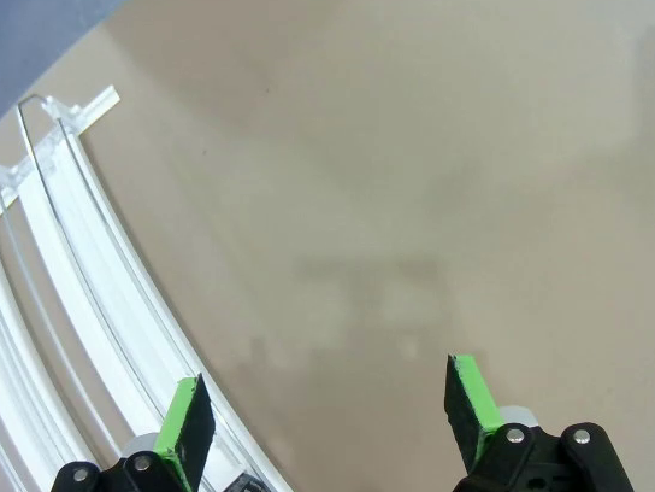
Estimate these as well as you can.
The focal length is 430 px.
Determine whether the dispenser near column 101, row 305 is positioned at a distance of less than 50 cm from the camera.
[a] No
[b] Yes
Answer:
[b]
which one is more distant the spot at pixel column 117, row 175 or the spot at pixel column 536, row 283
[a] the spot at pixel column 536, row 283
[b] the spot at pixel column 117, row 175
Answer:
[b]
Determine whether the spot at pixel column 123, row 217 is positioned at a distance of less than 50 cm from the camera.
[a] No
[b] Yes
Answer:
[b]
